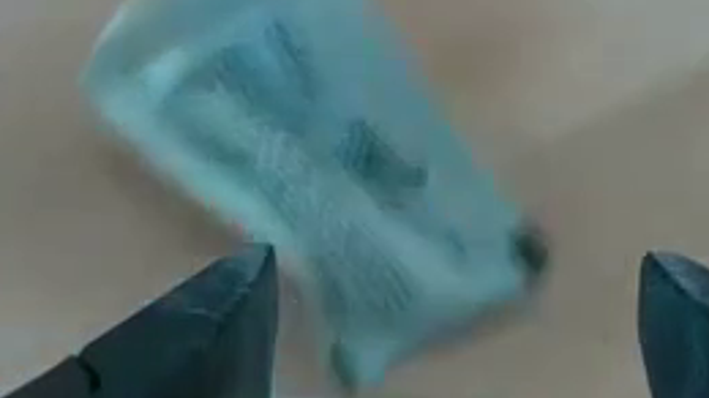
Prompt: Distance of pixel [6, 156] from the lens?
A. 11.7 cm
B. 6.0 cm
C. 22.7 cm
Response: A

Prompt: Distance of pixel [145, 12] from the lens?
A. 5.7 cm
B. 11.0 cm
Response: B

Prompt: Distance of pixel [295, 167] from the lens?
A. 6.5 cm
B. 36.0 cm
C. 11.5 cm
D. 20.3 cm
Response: C

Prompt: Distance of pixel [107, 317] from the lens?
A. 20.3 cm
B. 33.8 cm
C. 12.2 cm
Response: C

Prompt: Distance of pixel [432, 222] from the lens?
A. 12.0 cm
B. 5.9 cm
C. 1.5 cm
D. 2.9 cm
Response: A

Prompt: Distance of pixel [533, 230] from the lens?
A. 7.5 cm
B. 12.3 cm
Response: B

